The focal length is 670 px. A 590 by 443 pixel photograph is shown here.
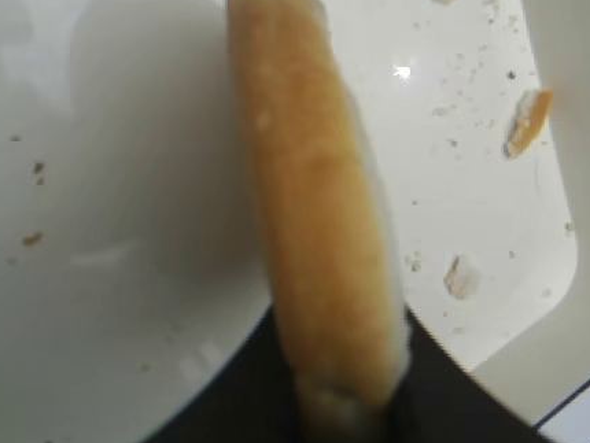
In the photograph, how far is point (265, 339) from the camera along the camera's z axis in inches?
3.79

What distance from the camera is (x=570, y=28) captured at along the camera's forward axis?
188mm

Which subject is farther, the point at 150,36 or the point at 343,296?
the point at 150,36

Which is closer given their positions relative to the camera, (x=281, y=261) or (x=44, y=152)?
(x=281, y=261)

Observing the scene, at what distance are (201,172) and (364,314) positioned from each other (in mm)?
95

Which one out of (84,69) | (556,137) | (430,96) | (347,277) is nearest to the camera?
(347,277)

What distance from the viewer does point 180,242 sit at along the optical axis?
0.543 feet

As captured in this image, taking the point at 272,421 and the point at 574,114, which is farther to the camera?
the point at 574,114

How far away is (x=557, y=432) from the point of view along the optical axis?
0.25 m

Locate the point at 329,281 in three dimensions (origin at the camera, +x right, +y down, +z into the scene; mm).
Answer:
(4, 7, 75)

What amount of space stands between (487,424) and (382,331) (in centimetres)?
1.5

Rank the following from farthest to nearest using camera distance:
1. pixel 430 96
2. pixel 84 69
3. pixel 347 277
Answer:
pixel 430 96 > pixel 84 69 > pixel 347 277

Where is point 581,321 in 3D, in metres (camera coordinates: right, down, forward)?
(0.097, 0.034, 0.226)

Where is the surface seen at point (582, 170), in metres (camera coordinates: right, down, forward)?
(0.092, -0.016, 0.211)

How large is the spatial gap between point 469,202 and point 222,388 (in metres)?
0.14

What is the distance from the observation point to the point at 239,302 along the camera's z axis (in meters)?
0.18

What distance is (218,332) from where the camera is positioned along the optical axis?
0.579 feet

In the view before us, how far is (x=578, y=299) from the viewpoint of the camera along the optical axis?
23.0cm

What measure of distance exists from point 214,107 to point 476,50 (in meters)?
0.08

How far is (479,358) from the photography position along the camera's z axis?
22.1cm

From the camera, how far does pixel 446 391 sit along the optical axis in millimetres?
81

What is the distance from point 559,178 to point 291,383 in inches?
6.39

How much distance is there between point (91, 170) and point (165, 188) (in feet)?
0.06
